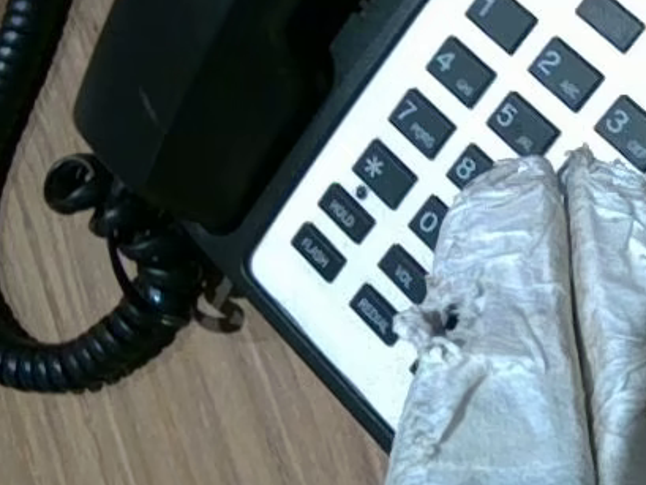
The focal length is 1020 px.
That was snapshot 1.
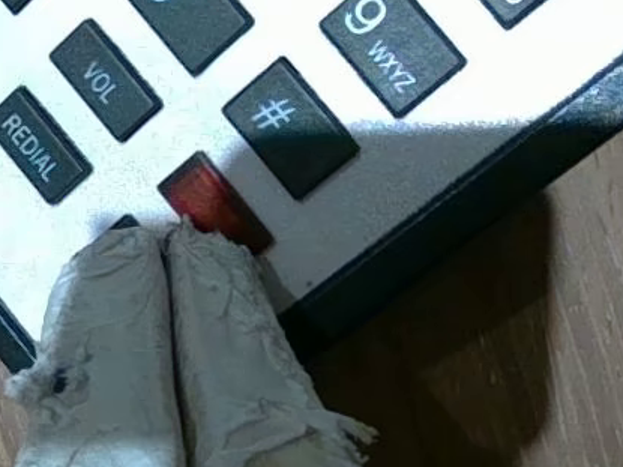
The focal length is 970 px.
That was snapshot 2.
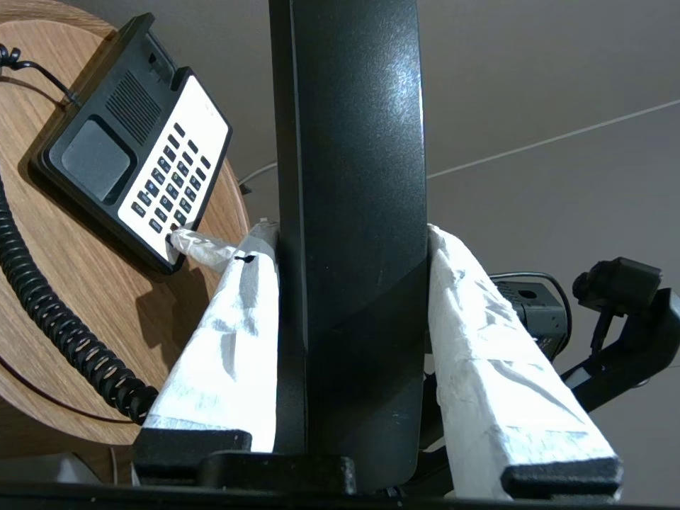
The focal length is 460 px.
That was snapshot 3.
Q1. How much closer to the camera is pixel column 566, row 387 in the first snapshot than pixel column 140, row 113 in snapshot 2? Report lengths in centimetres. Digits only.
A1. 3.8

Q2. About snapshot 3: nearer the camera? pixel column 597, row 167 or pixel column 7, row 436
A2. pixel column 7, row 436

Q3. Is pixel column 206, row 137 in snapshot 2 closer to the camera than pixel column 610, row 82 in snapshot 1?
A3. Yes.

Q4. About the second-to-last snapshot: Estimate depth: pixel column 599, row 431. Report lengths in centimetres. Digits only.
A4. 16.2

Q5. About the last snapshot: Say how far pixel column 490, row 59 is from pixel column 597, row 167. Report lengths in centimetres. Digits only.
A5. 35.6

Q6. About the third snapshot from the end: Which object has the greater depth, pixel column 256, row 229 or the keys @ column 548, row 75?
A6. pixel column 256, row 229

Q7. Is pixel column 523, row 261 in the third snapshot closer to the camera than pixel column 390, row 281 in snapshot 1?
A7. No.

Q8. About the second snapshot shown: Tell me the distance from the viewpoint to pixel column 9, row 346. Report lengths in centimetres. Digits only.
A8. 13.0

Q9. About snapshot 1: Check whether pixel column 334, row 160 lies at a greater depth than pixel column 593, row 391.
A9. Yes.

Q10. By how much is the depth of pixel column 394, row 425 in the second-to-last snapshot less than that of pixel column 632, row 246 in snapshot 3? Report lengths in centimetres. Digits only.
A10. 69.6

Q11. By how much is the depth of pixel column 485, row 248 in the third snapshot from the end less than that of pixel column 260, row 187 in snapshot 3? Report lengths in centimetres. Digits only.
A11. 95.2

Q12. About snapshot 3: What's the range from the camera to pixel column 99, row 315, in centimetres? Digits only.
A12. 36.7

